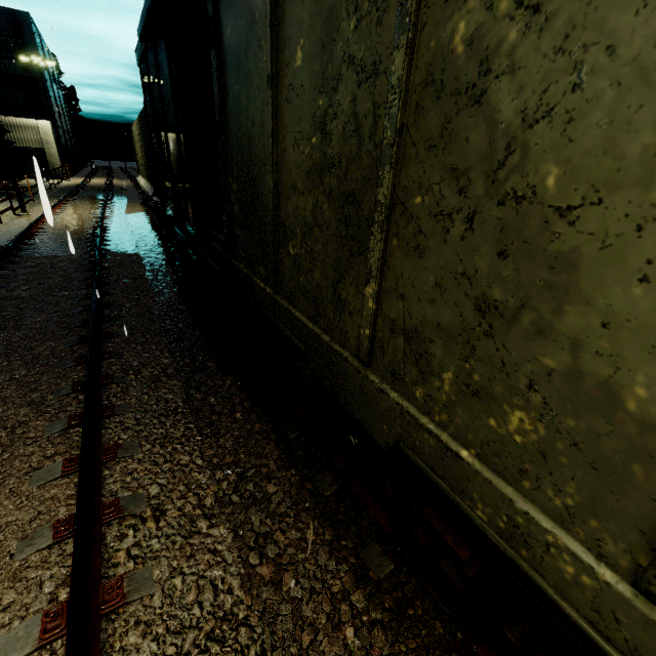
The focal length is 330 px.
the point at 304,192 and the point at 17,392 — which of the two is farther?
the point at 17,392

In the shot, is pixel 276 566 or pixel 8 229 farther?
pixel 8 229

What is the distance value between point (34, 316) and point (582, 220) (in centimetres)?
784

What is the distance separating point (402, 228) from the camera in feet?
4.90

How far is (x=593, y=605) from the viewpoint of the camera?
1.04m

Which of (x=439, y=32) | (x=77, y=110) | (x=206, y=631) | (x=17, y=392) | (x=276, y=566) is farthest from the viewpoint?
(x=77, y=110)

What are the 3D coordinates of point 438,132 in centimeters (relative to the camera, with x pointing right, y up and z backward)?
(42, 74, -125)

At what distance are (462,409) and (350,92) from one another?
5.25 feet

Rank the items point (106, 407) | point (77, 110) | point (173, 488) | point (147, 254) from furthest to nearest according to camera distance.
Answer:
point (77, 110) → point (147, 254) → point (106, 407) → point (173, 488)

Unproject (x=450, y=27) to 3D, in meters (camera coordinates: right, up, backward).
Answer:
(0.42, 1.04, -1.13)

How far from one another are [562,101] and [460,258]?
0.52 metres

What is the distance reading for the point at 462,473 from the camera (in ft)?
4.63

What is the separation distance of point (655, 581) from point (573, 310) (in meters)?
0.75

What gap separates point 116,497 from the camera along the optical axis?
9.34ft

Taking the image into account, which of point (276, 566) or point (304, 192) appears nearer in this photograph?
point (304, 192)

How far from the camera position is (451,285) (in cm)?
132

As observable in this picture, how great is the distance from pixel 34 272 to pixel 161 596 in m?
8.94

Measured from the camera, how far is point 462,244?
1242mm

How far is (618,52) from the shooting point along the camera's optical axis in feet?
2.58

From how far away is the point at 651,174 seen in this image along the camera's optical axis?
0.78 meters

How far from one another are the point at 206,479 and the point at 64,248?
10.6 m

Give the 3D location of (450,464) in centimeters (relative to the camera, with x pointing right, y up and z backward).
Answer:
(55, -61, -146)

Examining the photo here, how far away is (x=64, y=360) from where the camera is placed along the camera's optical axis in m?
4.73
